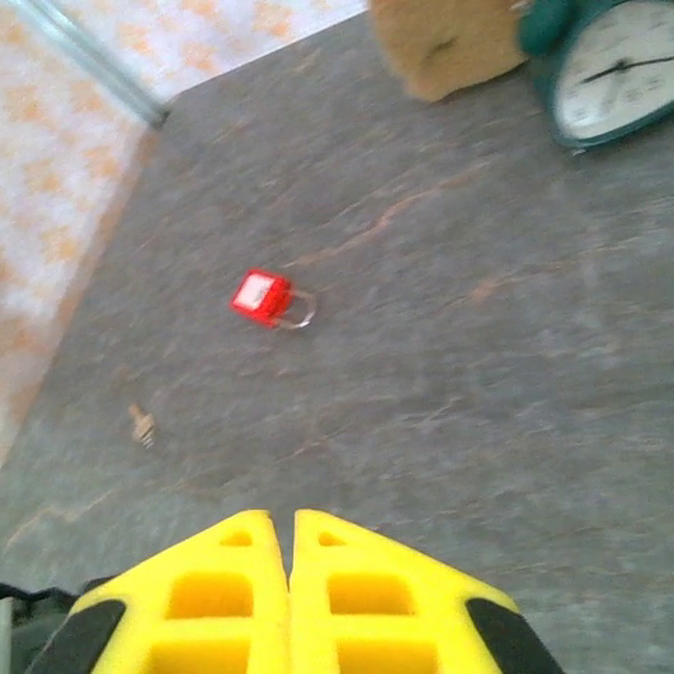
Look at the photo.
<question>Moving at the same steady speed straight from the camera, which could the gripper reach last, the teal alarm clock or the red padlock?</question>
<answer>the red padlock</answer>
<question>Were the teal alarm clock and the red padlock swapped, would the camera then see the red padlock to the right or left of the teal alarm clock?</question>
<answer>right</answer>
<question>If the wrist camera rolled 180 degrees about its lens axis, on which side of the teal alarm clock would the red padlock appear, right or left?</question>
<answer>right</answer>
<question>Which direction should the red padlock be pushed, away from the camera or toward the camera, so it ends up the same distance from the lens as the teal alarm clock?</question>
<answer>toward the camera</answer>
